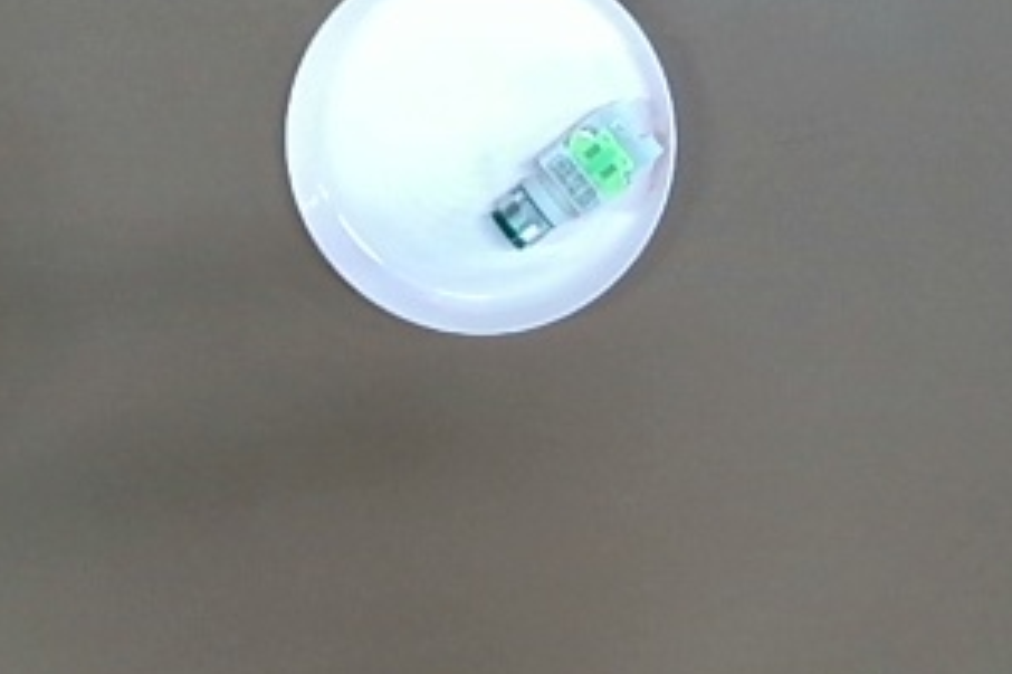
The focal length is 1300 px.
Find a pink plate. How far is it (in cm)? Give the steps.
Position in the image: (423, 152)
Endpoints: (342, 279), (619, 1)
Size in pixels = √((619 - 342)² + (279 - 1)²) = 392 px
True size ≈ 18.6 cm
Distance = focal length · true size / size in pixels = 1300 · 18.6 / 392 = 61.7 cm
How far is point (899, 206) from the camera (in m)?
0.63
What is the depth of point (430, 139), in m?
0.62
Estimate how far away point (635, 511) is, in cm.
65.7
